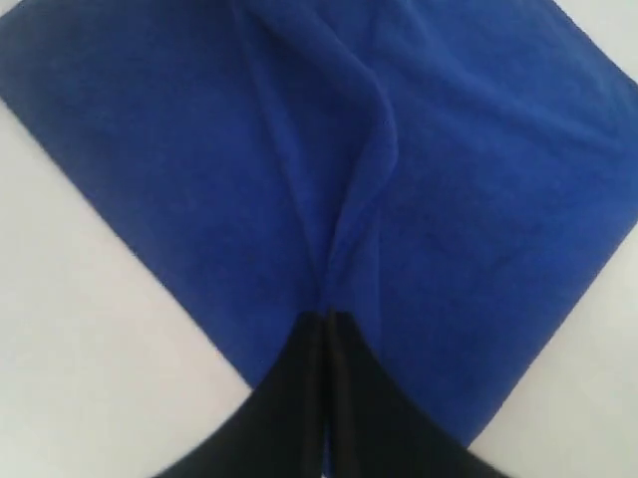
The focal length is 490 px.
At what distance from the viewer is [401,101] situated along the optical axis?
27.0 cm

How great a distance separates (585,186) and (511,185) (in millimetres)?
45

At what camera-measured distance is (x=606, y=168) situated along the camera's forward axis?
284mm

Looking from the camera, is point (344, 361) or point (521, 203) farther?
point (521, 203)

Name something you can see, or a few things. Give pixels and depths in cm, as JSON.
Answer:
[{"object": "ridge", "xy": [369, 169], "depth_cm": 23.9}]

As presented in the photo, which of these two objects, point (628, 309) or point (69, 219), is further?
point (628, 309)

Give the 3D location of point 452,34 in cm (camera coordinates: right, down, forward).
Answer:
(7.8, -10.5, 28.5)

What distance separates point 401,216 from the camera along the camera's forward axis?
0.26m

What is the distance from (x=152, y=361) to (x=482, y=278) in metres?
0.17

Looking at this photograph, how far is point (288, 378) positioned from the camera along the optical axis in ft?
0.28

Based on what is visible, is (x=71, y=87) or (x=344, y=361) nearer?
(x=344, y=361)

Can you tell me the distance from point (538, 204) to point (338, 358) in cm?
21.7

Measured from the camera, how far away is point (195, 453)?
0.06 m

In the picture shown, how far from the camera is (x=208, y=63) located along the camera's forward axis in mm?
254

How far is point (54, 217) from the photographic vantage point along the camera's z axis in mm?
231

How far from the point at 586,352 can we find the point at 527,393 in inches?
1.66

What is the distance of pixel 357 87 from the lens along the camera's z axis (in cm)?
25.0

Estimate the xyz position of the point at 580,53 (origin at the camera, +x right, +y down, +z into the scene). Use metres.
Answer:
(0.160, -0.100, 0.301)
